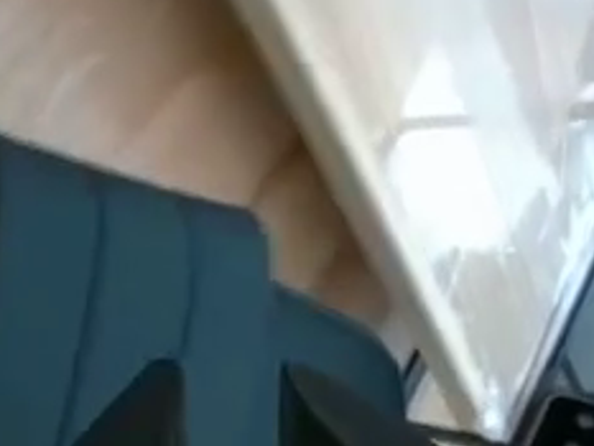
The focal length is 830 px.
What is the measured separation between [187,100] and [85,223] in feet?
0.331

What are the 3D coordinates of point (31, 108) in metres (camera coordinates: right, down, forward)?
(-0.069, -0.030, 0.208)

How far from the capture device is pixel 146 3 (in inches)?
9.37

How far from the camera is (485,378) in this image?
317 millimetres

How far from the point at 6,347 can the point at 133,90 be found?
4.28 inches

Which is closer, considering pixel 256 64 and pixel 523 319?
pixel 256 64

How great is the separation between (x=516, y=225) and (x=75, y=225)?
8.32 inches

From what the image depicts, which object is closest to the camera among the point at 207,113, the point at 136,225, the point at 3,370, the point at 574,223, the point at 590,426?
the point at 3,370

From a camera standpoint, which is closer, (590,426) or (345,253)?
(345,253)

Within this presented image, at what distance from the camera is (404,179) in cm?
26.6

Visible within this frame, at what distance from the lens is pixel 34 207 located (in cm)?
15.2

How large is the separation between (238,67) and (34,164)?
0.123 meters

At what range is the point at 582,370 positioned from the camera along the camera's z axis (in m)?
2.963

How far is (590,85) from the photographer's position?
0.377m

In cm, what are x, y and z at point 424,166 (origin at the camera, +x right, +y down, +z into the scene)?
(3.9, -1.8, 27.5)

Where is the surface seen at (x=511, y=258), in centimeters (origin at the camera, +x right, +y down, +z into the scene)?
(7.8, 1.4, 32.7)

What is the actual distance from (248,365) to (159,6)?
0.372ft

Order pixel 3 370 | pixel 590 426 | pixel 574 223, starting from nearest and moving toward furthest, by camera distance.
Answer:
pixel 3 370
pixel 574 223
pixel 590 426

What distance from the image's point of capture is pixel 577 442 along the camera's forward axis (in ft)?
1.415

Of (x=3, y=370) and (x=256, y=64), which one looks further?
(x=256, y=64)

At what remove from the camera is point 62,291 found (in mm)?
155

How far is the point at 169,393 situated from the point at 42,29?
5.79 inches

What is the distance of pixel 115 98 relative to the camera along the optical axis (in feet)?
0.756
